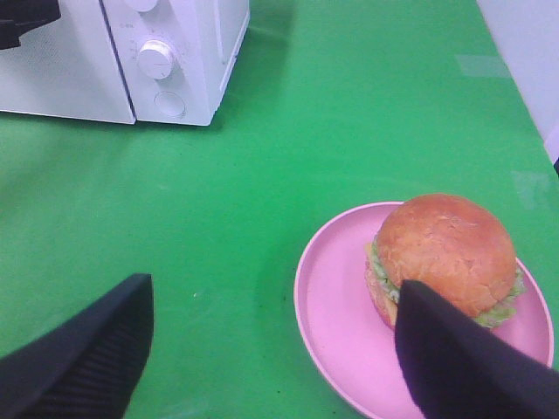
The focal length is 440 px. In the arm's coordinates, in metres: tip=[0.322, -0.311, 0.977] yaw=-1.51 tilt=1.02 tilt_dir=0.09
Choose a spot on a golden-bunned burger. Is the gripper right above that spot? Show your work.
Golden-bunned burger: pixel (445, 253)
Spot straight below the gripper: below the image
Error right in the image ≈ 0.107 m
Error up in the image ≈ 0.111 m
Image right, in the arm's axes = (cos(yaw), sin(yaw)) = (cos(-1.51), sin(-1.51)) = (0.061, -0.998)
Image up, in the arm's axes = (-sin(yaw), cos(yaw)) = (0.998, 0.061)
Move = error right × image right + error up × image up = 0.107 × (0.061, -0.998) + 0.111 × (0.998, 0.061) = (0.117, -0.100) m
New position = tip + move = (0.322, -0.311) + (0.117, -0.100) = (0.439, -0.411) m
Distance to move = √(0.117² + (-0.100)²) = 0.154 m
Lined up (within 0.02 m)? 0.154 ≥ 0.02, so no
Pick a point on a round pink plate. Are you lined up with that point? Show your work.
Round pink plate: pixel (336, 324)
Spot straight below the gripper: below the image
Error right in the image ≈ 0.037 m
Error up in the image ≈ 0.096 m
Image right, in the arm's axes = (cos(yaw), sin(yaw)) = (cos(-1.51), sin(-1.51)) = (0.061, -0.998)
Image up, in the arm's axes = (-sin(yaw), cos(yaw)) = (0.998, 0.061)
Move = error right × image right + error up × image up = 0.037 × (0.061, -0.998) + 0.096 × (0.998, 0.061) = (0.098, -0.031) m
New position = tip + move = (0.322, -0.311) + (0.098, -0.031) = (0.420, -0.342) m
Distance to move = √(0.098² + (-0.031)²) = 0.103 m
Lined up (within 0.02 m)? 0.103 ≥ 0.02, so no
